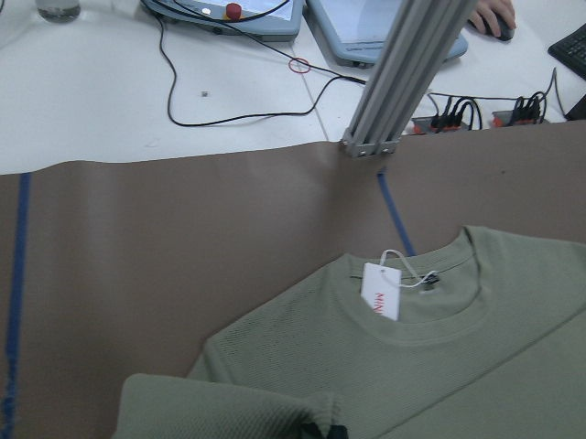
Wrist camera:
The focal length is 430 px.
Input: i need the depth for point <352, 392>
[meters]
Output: Estimated at 0.391 m.
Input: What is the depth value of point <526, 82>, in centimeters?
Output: The camera is 89.3 cm from point <526, 82>.
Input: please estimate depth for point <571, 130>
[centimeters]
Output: It's roughly 66.2 cm from the lens.
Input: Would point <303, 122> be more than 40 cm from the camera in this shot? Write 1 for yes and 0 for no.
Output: 1
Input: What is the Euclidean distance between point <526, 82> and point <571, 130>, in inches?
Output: About 11.1 in, straight-line.
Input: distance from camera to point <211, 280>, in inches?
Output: It's roughly 16.8 in from the lens.
